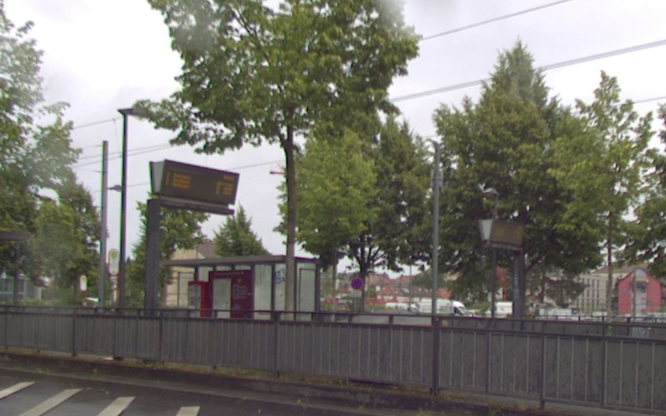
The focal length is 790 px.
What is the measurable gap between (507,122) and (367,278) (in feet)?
43.6

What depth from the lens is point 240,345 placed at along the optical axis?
38.5ft

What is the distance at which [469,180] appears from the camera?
3354 cm

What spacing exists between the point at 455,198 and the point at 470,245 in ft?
7.09

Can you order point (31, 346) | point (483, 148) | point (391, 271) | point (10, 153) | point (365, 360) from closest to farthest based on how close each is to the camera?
point (365, 360) → point (31, 346) → point (10, 153) → point (483, 148) → point (391, 271)

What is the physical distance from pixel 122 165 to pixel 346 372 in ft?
21.5

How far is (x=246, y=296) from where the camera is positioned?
3049cm

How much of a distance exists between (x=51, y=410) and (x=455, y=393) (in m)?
5.65

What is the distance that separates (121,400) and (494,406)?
236 inches

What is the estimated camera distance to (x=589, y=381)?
7.82 meters

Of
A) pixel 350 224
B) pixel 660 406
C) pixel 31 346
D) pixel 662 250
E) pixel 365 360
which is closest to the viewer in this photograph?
pixel 660 406

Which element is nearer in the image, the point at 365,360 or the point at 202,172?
the point at 365,360

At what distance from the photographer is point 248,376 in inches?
454

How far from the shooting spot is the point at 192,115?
13042mm

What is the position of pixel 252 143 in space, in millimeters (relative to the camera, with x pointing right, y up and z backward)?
(-1277, 997, -13020)

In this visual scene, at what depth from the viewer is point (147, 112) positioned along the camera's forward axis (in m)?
12.8

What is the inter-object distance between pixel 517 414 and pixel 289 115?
226 inches

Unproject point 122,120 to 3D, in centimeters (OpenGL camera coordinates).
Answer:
(-374, 149, -1464)

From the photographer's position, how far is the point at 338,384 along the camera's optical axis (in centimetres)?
1035

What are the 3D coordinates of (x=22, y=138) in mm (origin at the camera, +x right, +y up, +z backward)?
(-6971, 1496, -18549)

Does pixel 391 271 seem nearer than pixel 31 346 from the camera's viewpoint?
No

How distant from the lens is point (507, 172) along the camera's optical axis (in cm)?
3334
